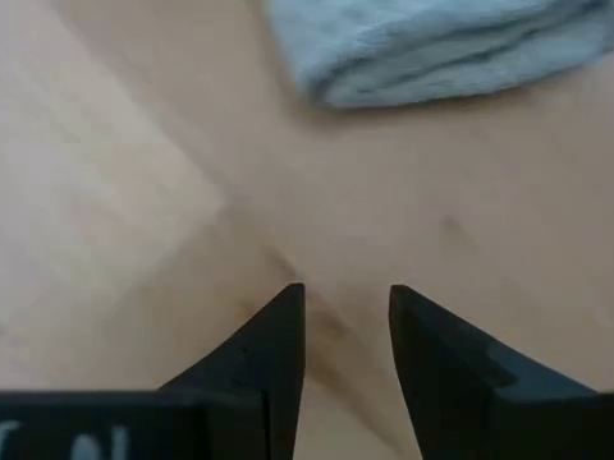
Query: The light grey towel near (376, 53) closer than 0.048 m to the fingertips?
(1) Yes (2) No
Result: 2
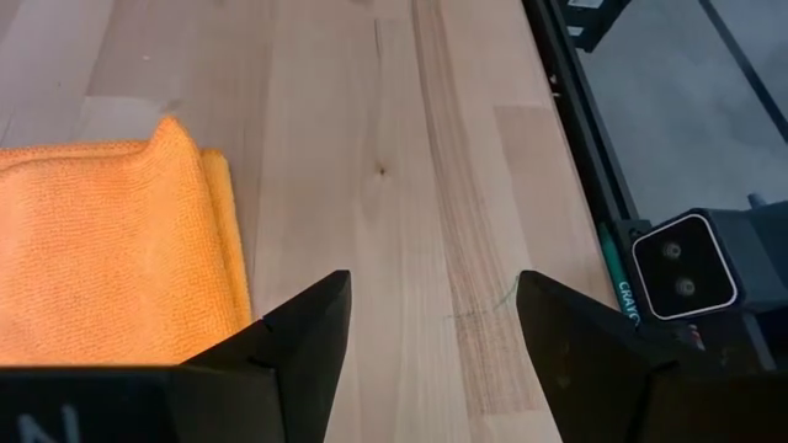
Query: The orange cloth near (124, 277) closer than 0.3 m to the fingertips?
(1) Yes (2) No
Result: 1
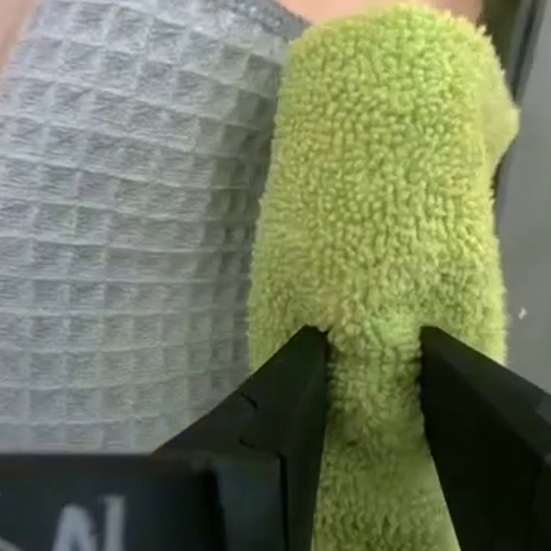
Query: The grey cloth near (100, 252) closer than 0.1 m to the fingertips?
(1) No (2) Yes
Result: 2
